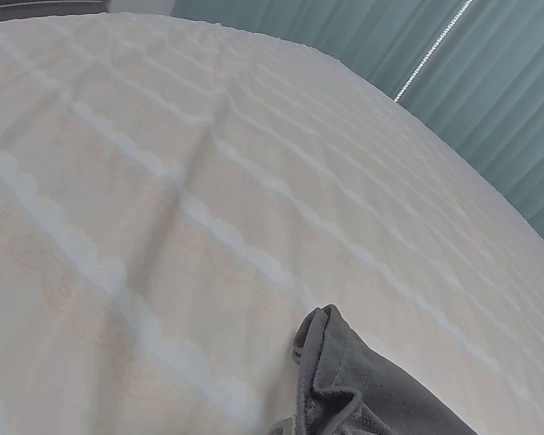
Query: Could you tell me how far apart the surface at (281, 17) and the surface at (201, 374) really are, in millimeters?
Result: About 1904 millimeters
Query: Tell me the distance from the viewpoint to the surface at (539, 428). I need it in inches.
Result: About 6.3 inches
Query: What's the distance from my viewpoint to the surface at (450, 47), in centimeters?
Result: About 120.1 centimeters
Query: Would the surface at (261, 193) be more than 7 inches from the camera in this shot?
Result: Yes
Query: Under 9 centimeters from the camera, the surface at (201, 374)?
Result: No
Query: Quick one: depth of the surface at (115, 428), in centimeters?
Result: About 8.3 centimeters
